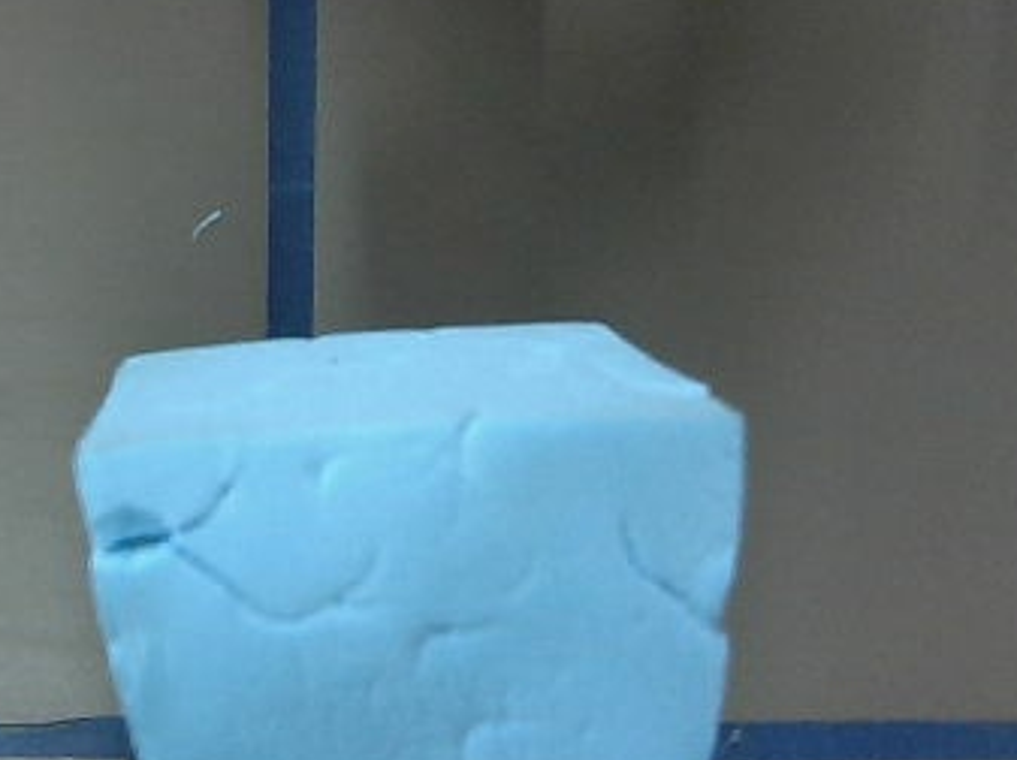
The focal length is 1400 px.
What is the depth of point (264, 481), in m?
0.13
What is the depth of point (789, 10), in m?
0.31
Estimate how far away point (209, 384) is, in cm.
14.6
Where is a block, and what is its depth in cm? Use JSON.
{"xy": [414, 568], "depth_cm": 13.0}
